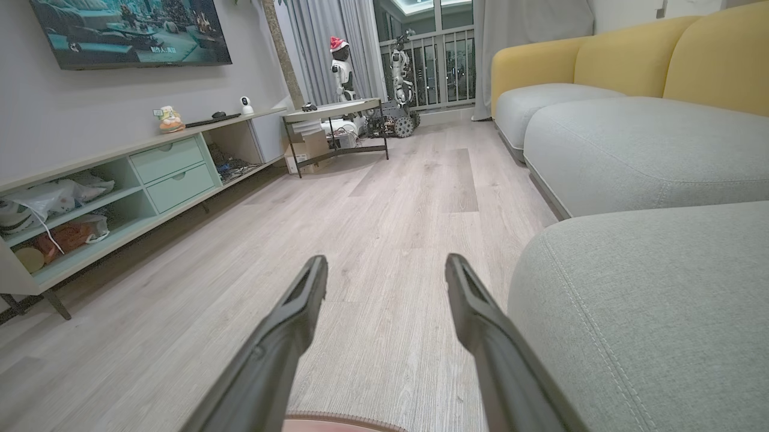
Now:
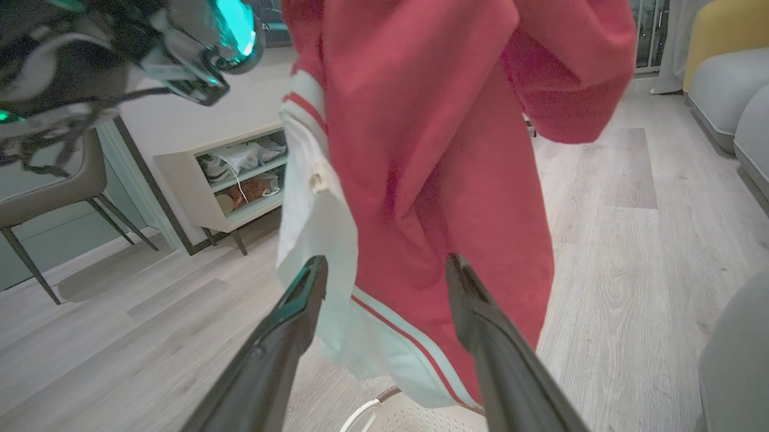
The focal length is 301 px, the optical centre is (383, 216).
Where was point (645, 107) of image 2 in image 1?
[468, 131]
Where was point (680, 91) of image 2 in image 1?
[490, 118]
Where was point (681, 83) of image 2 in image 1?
[490, 112]
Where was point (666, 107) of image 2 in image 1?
[482, 131]
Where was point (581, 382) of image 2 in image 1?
[432, 365]
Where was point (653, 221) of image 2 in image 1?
[476, 220]
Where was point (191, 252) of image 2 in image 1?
out of view
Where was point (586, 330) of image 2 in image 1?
[434, 319]
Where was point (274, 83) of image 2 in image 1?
[95, 107]
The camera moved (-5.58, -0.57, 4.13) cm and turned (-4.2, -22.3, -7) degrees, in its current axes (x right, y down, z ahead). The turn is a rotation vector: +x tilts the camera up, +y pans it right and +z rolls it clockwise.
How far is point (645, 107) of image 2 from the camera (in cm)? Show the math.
Same point in image 1: (468, 131)
Lens distortion: small
Corrected for the turn = (468, 131) rotated by (4.2, 22.3, 7) degrees = (639, 106)
Disparity in x = 639 - 645 = -6 px, too small to triangulate
Depth by eye ≈ 221.5 cm
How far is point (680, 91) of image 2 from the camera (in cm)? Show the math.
Same point in image 1: (490, 118)
Lens distortion: too large to triangulate
Depth by eye ≈ 242.1 cm
